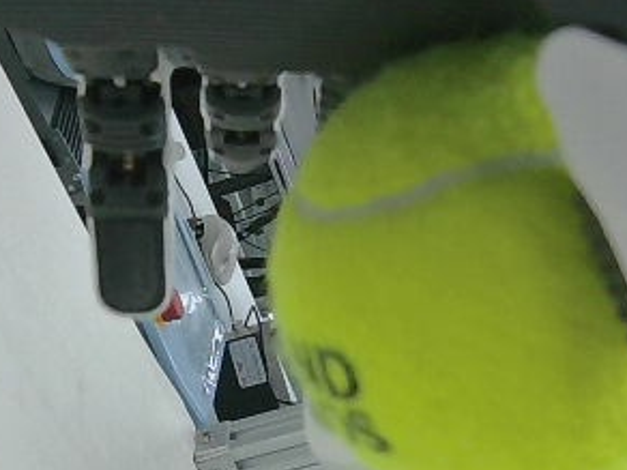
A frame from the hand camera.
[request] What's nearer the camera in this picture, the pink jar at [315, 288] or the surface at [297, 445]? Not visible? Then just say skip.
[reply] skip
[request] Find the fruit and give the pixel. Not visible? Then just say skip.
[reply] skip
